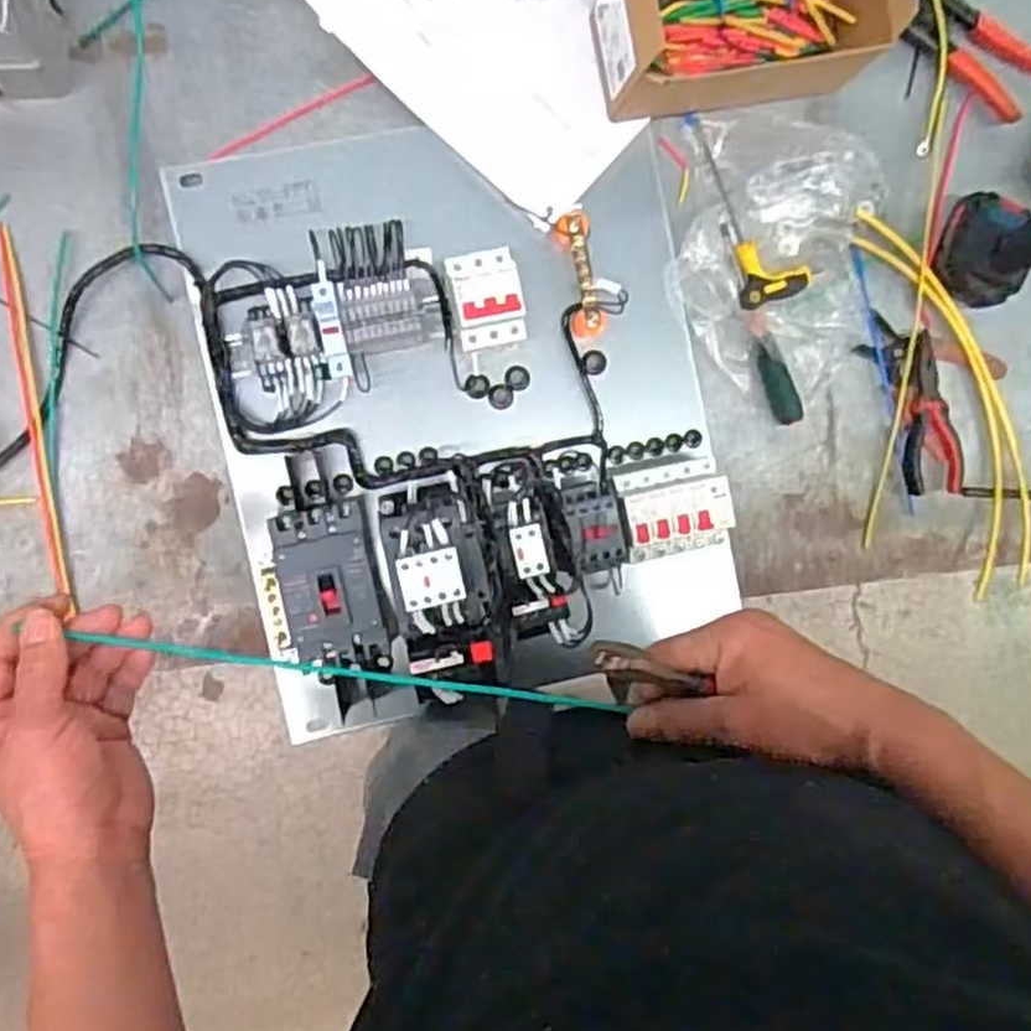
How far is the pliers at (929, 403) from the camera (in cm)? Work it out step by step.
Opposite edges: (925, 329), (925, 493)
True span across the line of sight ≈ 15.1 cm
Apparent span = 493 − 329 = 164 px
Focal length ≈ 880 px
Depth = focal length × true span / apparent span = 880 × 15.1 / 164 = 81.0 cm
